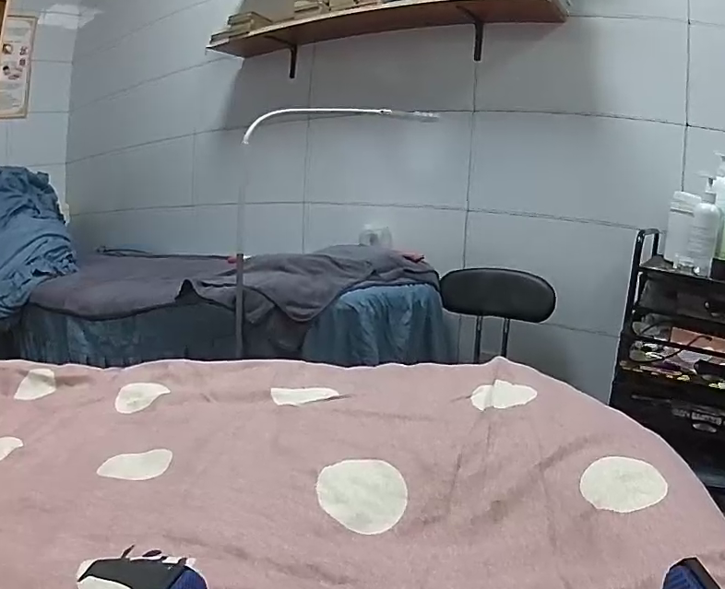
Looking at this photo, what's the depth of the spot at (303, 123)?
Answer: About 1.901 m.
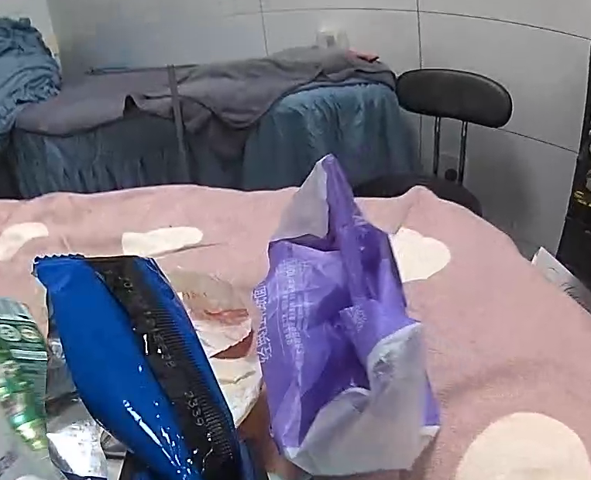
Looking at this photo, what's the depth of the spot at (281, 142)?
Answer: About 0.938 m.
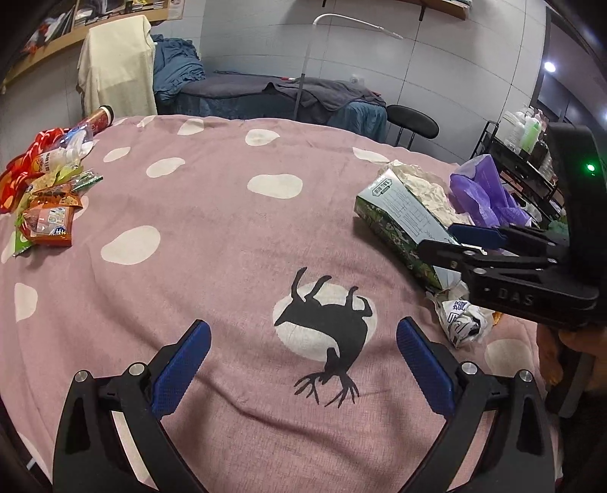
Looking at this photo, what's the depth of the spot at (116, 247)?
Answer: About 0.184 m.
